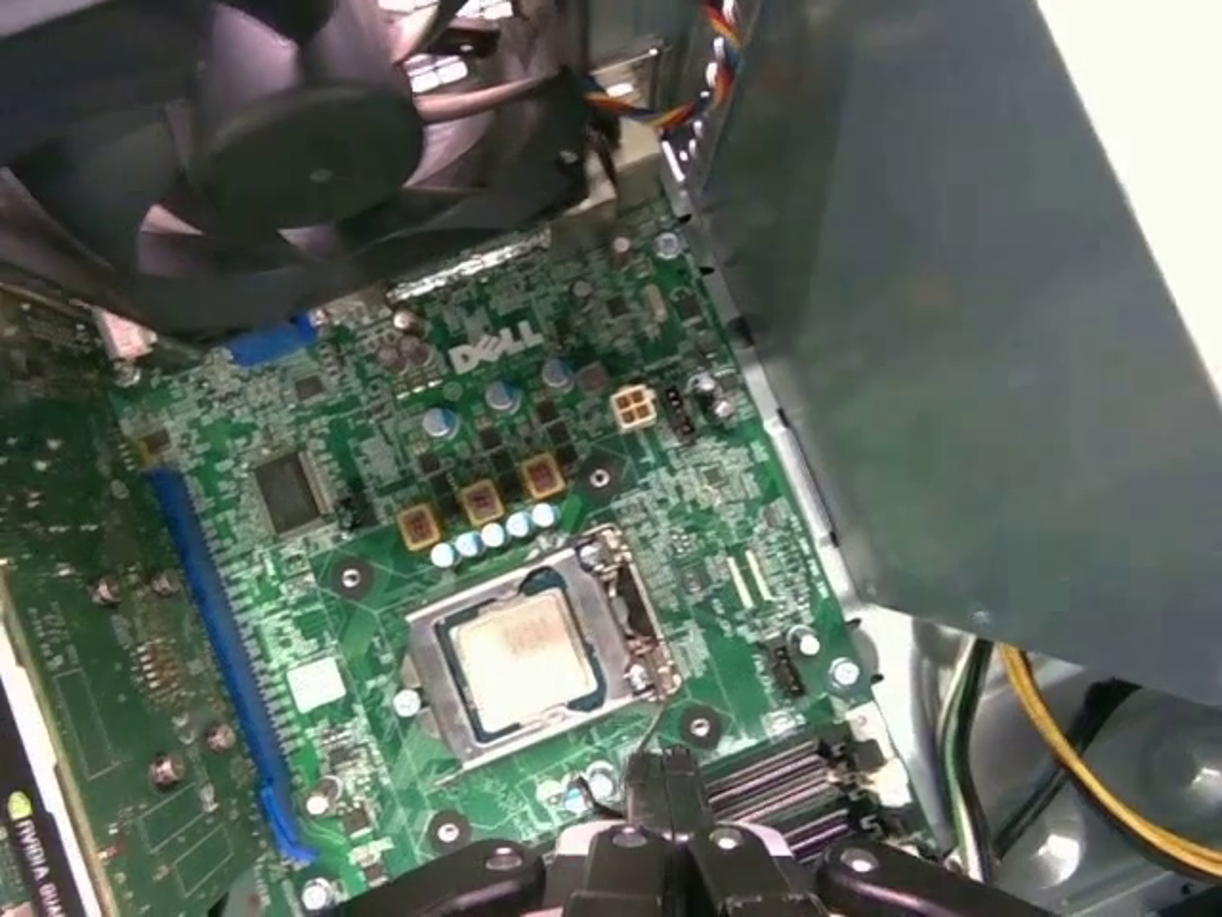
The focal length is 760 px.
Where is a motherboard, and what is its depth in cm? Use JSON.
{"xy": [482, 539], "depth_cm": 21.1}
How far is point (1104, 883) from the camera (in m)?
0.22
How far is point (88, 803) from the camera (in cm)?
13.9
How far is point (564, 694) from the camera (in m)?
0.20
